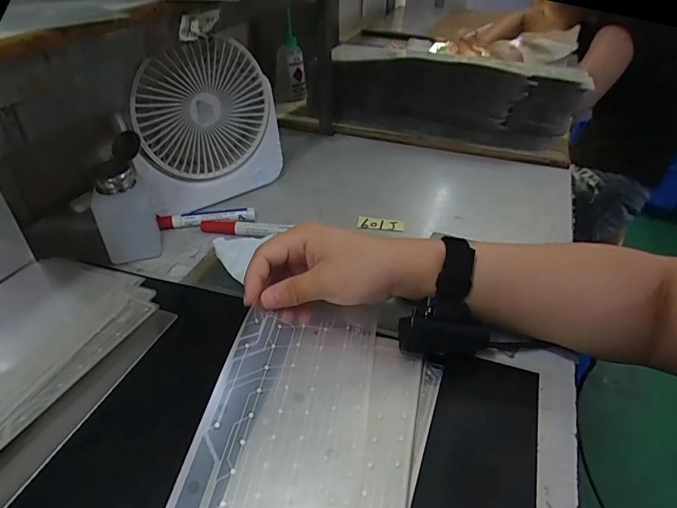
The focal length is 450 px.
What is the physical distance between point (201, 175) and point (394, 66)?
1.364 ft

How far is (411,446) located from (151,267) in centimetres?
33.9

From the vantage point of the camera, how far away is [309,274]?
1.180 ft

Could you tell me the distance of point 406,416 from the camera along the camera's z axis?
328mm

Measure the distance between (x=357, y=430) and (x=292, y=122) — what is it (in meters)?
0.675

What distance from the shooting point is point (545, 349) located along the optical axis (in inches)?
15.36

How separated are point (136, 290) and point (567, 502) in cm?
39.1

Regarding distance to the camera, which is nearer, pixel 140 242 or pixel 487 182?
pixel 140 242

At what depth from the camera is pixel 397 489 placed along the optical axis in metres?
0.286

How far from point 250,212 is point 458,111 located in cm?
40.7

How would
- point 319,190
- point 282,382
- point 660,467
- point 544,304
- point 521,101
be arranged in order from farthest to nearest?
point 660,467 > point 521,101 > point 319,190 > point 544,304 > point 282,382

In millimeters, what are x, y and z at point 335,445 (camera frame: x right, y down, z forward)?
(-2, 133, 309)

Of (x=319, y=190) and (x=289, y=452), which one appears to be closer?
(x=289, y=452)

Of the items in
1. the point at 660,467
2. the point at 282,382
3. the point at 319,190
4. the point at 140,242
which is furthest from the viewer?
the point at 660,467

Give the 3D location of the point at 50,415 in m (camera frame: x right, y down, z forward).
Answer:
(-0.212, 0.118, 0.328)

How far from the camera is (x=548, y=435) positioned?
32.8 centimetres

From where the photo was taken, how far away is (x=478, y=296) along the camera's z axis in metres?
0.367

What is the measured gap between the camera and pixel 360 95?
0.869 meters

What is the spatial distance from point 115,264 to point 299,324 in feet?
0.830

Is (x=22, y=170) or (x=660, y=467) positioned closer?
(x=22, y=170)

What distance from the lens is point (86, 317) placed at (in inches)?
15.19

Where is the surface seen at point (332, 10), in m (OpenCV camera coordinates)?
(-0.017, -0.654, 1.197)

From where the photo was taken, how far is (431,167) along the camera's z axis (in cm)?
69.1
